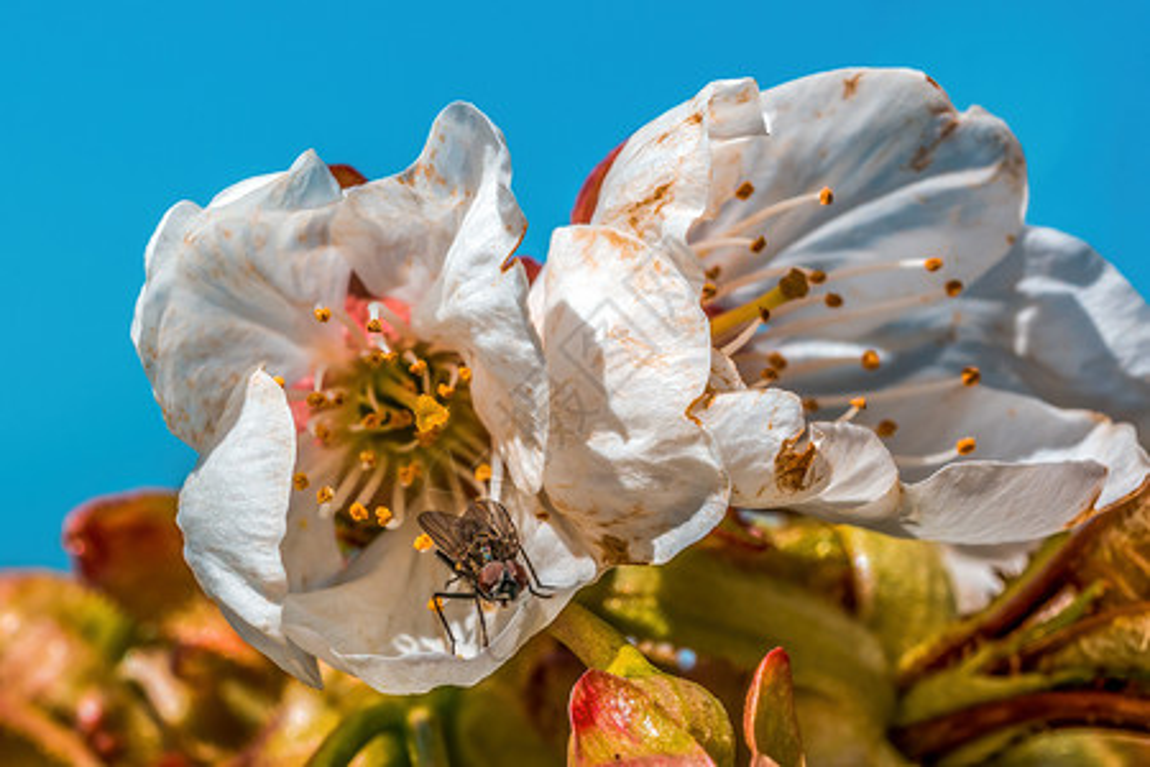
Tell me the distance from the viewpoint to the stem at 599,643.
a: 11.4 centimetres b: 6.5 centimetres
a
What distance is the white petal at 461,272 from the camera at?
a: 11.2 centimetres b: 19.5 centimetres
a
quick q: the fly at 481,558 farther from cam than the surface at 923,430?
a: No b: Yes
a
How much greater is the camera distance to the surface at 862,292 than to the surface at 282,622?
2.6 centimetres
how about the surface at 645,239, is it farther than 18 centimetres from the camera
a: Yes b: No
b
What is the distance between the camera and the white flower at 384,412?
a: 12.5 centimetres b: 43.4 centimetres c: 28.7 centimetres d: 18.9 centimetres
a
